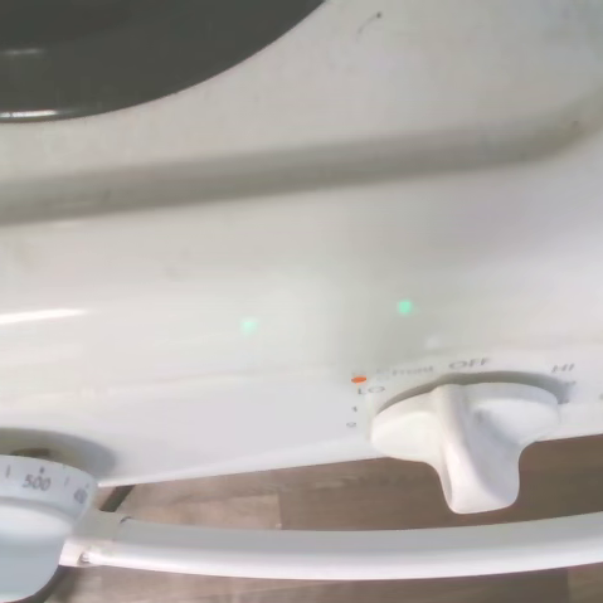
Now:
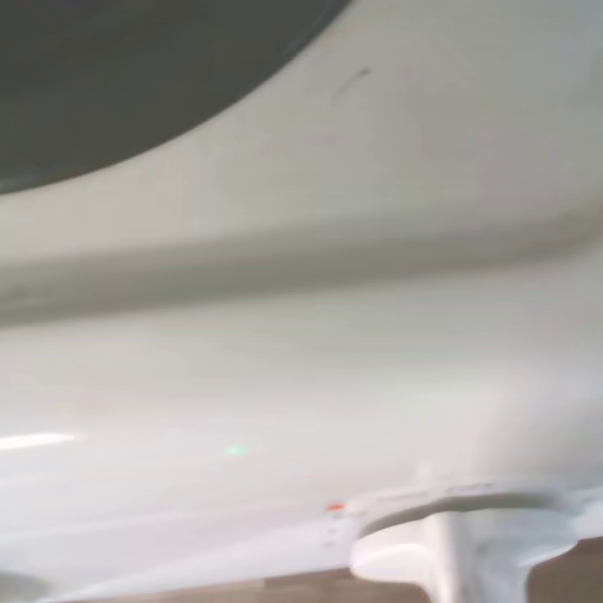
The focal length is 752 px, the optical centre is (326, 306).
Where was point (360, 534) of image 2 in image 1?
[379, 410]
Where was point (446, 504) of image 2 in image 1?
[449, 379]
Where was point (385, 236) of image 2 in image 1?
[399, 147]
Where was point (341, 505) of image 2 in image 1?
[364, 377]
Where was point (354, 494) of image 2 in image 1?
[373, 366]
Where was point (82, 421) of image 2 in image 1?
[160, 291]
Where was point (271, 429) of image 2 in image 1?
[307, 301]
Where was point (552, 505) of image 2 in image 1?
[539, 384]
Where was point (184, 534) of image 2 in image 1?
[233, 404]
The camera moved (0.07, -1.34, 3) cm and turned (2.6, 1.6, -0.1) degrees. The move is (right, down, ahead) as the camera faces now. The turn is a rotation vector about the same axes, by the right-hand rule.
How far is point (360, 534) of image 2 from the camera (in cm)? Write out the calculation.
Match in image 1: (379, 410)
Lens distortion: small
With the camera's turn undone = (379, 410) rotated by (-2.6, -1.6, 0.1) degrees = (358, 445)
Parallax in y = 445 - 534 = -89 px
Pixels from centre = 445 - 306 = 139 px
Depth = (focal length · move down - pixels from centre · move ahead) / parallax = (752 · (-1.34) - 139 · 3) / (-89) = (-1007.68 - 417) / (-89) = -1424.68 / (-89) = 16.0 cm
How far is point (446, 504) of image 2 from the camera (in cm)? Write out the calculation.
Match in image 1: (449, 379)
Lens distortion: small
With the camera's turn undone = (449, 379) rotated by (-2.6, -1.6, 0.1) degrees = (428, 413)
Parallax in y = 413 - 504 = -91 px
Pixels from centre = 413 - 306 = 107 px
Depth = (focal length · move down - pixels from centre · move ahead) / parallax = (752 · (-1.34) - 107 · 3) / (-91) = (-1007.68 - 321) / (-91) = -1328.68 / (-91) = 14.6 cm
